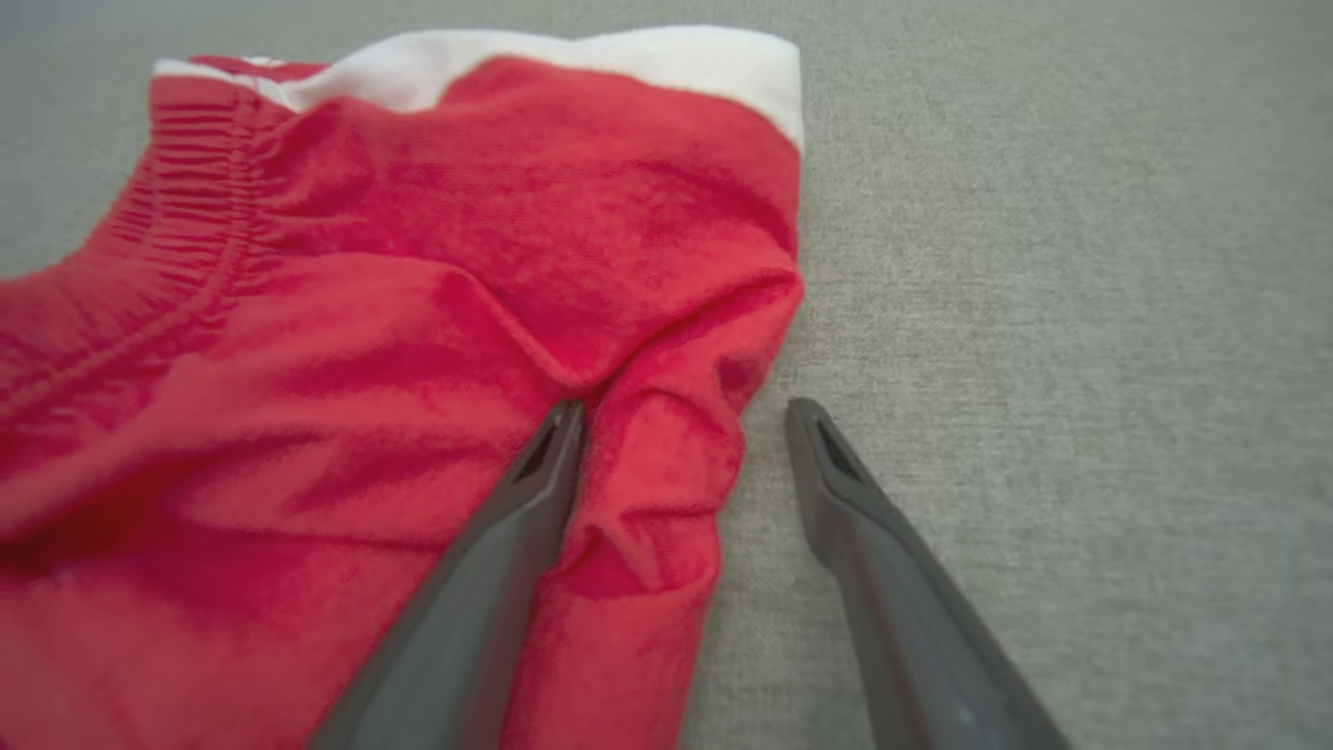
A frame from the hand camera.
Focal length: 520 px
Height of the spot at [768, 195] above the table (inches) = 0.9
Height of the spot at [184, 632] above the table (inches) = 0.0
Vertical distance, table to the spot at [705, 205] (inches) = 0.9
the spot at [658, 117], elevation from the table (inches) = 1.2
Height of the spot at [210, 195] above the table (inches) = 1.1
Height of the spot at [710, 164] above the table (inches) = 1.1
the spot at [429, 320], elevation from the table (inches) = 0.6
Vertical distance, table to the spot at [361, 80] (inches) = 1.4
